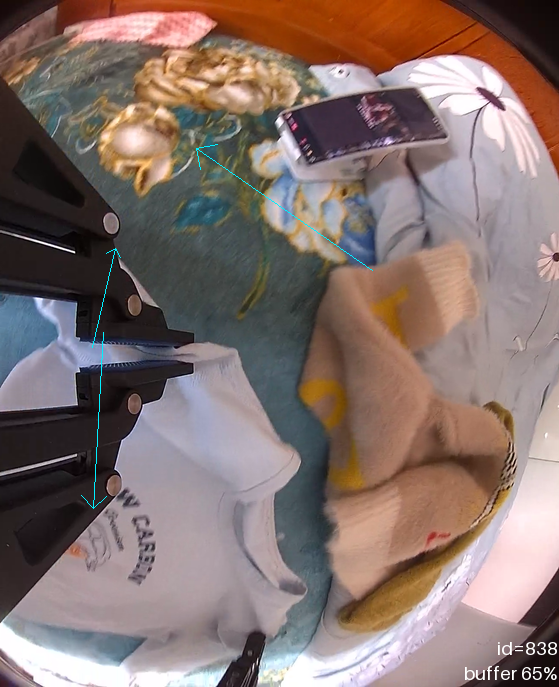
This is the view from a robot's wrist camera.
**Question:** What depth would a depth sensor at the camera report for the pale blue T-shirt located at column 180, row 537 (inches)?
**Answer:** 6.5 inches

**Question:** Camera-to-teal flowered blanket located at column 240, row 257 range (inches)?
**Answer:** 8.3 inches

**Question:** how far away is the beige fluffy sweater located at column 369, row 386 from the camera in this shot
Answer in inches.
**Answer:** 6.6 inches

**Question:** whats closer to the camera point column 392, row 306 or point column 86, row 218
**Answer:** point column 86, row 218

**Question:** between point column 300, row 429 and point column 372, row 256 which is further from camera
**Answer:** point column 372, row 256

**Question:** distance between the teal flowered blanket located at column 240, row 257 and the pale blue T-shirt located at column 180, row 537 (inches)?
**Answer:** 9.3 inches

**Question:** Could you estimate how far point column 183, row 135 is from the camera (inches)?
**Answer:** 7.6 inches

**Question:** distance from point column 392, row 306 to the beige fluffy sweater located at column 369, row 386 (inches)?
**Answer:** 3.6 inches

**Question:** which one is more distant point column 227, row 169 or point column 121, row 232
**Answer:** point column 227, row 169

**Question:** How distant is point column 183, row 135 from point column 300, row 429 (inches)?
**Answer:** 12.0 inches

